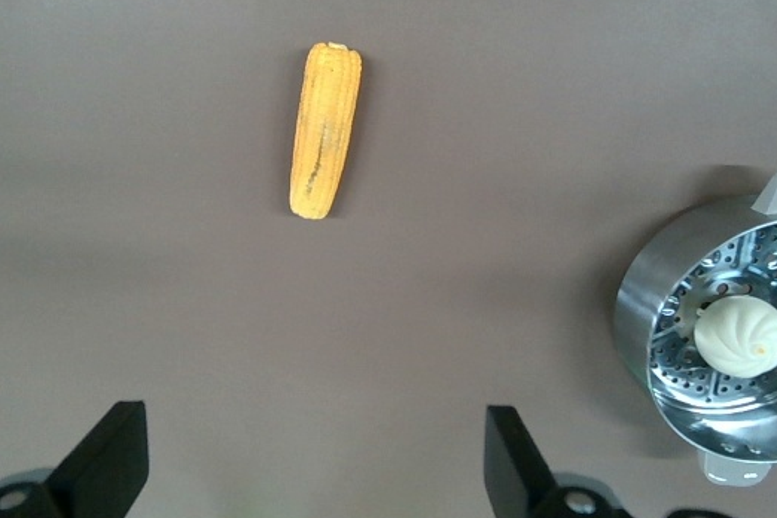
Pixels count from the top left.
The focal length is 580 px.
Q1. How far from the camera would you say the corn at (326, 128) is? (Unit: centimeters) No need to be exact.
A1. Maybe 49 centimeters.

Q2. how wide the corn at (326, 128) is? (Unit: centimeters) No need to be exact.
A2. That'd be about 5 centimeters.

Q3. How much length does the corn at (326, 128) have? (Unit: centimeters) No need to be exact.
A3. Probably 16 centimeters.

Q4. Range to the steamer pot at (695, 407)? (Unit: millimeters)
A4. Maybe 595 millimeters.

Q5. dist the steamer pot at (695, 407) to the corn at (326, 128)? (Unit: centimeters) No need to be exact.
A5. Around 48 centimeters, point to point.

